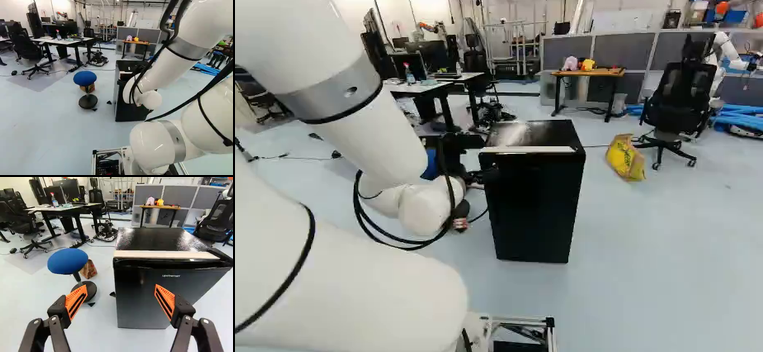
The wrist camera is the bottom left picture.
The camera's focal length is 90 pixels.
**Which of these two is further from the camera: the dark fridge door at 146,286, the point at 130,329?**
the point at 130,329

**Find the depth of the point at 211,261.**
0.318 meters

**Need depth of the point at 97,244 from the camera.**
2.189 meters

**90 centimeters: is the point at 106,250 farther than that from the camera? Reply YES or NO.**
YES

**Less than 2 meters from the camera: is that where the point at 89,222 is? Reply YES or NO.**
NO

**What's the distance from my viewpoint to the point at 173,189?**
2.189 meters

